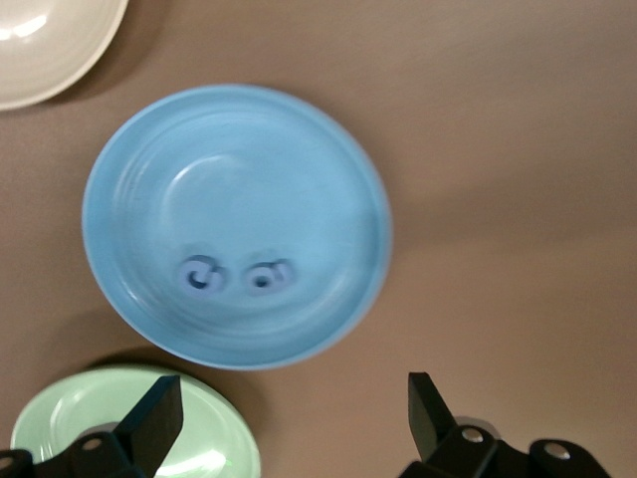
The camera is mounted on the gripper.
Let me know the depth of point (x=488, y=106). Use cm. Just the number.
25

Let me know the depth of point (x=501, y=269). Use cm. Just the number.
30

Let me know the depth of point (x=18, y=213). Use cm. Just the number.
26

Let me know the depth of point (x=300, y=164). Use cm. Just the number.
26

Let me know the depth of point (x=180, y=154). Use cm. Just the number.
25

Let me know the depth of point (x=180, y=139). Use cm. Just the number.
25

